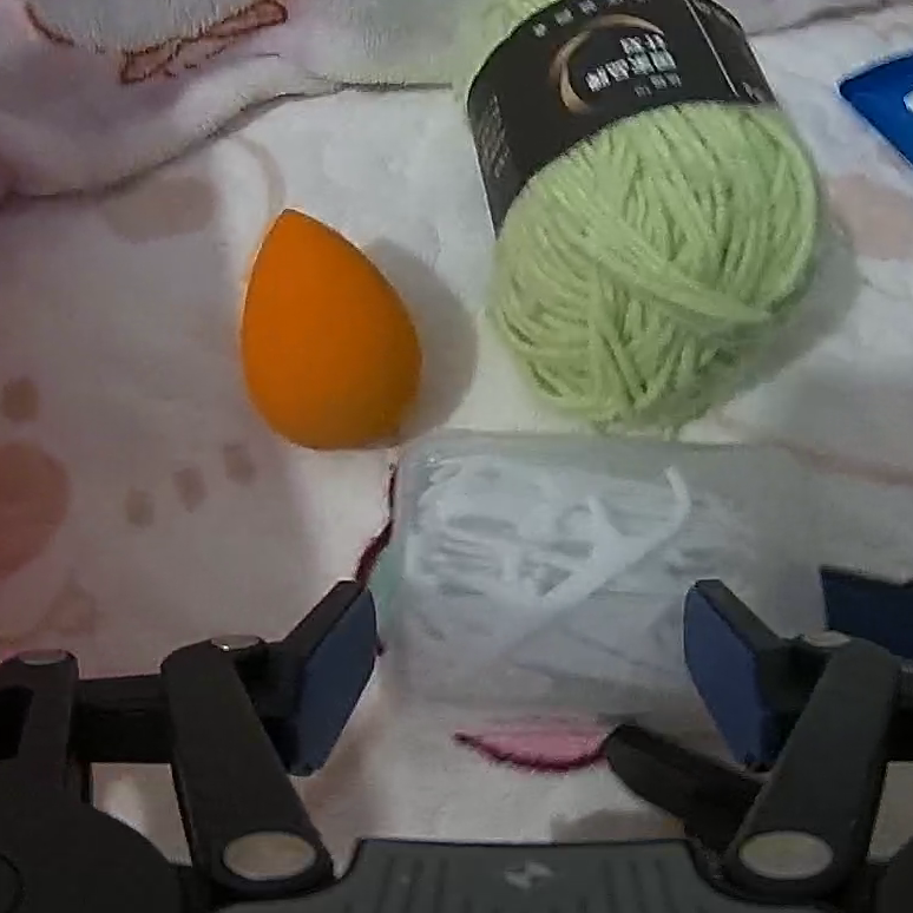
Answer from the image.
Question: Return the name of the smaller real object: the pale green yarn ball or the orange teardrop sponge.
(A) the orange teardrop sponge (B) the pale green yarn ball
Answer: A

Question: Given the orange teardrop sponge, is the pale green yarn ball left or right of it in the image?
(A) right (B) left
Answer: A

